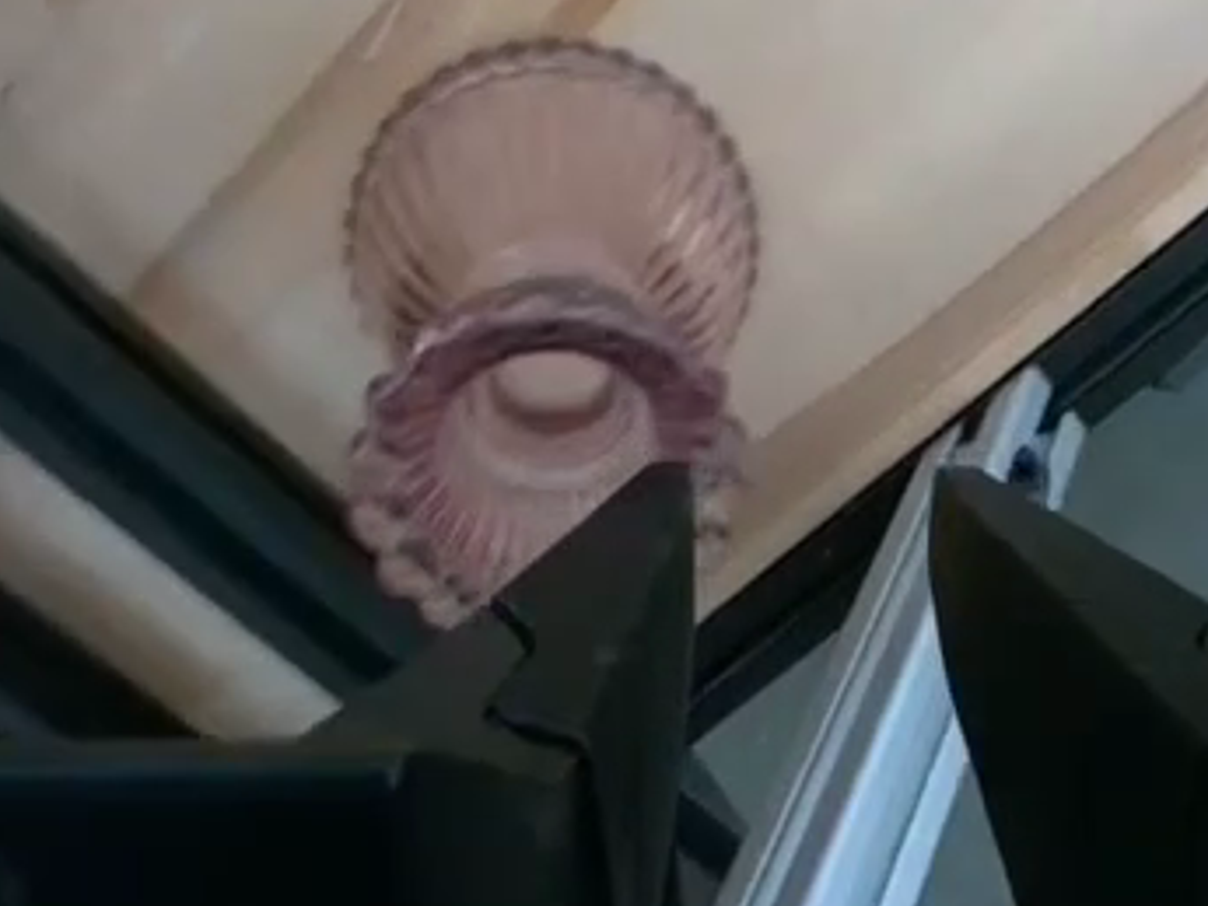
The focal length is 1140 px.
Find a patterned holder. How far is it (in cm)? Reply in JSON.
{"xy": [551, 218], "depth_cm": 20.2}
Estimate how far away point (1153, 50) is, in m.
0.208
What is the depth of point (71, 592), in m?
0.209
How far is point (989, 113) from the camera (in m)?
0.208
